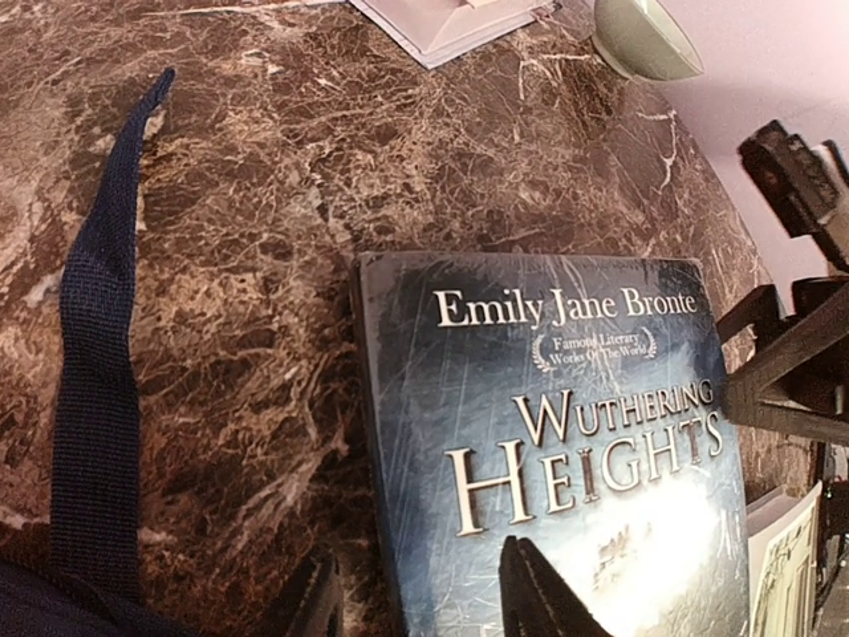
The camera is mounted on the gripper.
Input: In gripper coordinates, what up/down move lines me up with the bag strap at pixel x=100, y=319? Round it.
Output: The gripper should go 5 cm up.
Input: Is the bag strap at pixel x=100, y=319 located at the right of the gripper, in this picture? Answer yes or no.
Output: No
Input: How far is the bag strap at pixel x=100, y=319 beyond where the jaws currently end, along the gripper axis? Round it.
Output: 3 cm in the pointing direction.
